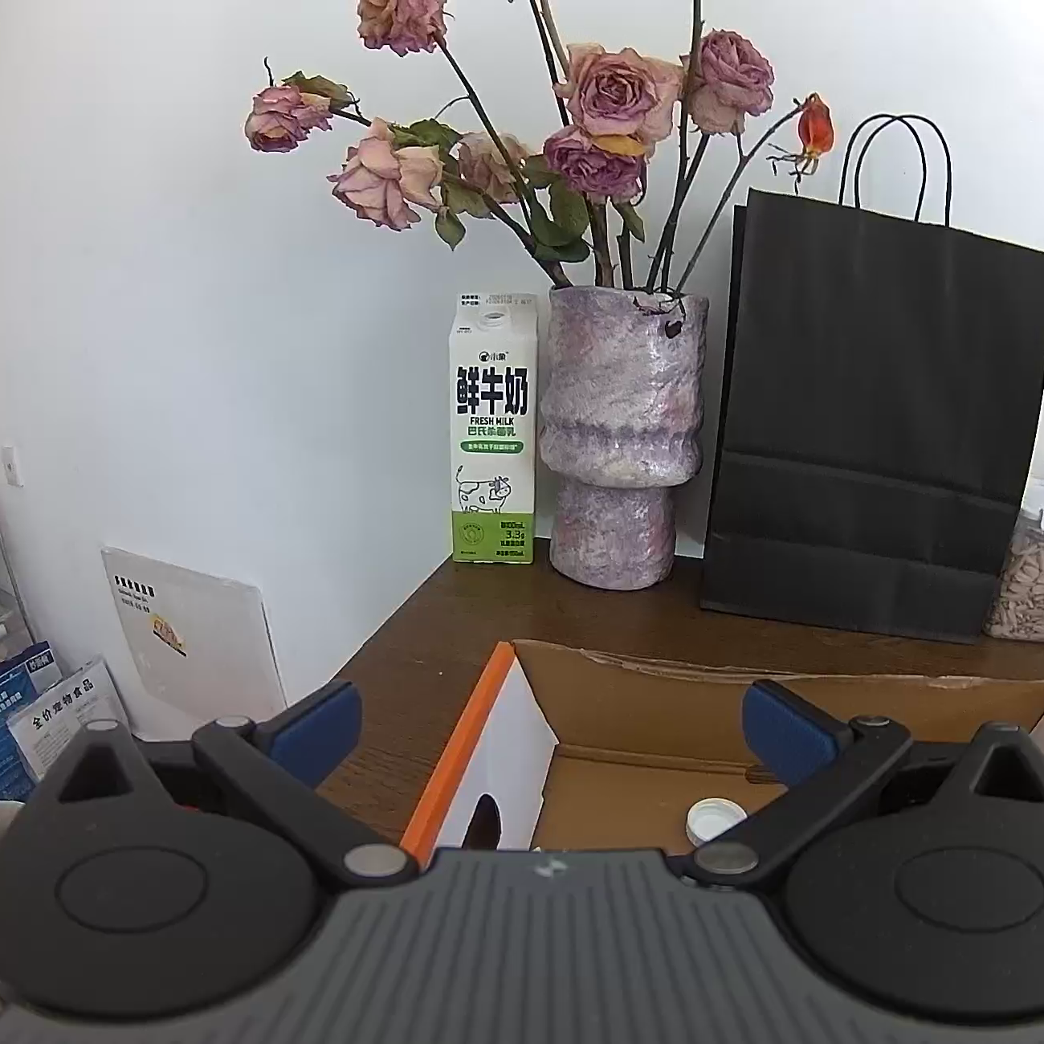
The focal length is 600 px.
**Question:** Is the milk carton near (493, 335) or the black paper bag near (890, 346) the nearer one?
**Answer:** The black paper bag

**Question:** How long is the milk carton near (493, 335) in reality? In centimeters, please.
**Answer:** ~23.4 centimeters

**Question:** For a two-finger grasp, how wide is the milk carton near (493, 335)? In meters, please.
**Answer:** ~0.069 meters

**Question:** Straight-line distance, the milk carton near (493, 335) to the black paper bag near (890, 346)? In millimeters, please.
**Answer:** ~310 millimeters

